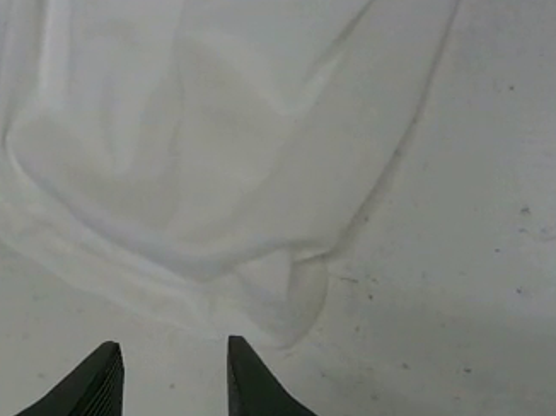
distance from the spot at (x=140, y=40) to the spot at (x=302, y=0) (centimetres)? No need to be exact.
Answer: 8 centimetres
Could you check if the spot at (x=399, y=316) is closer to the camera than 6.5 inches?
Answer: No
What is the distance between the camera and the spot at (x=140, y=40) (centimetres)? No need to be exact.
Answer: 28 centimetres
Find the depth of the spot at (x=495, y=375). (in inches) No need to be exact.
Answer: 8 inches
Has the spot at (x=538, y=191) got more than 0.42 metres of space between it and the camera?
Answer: No
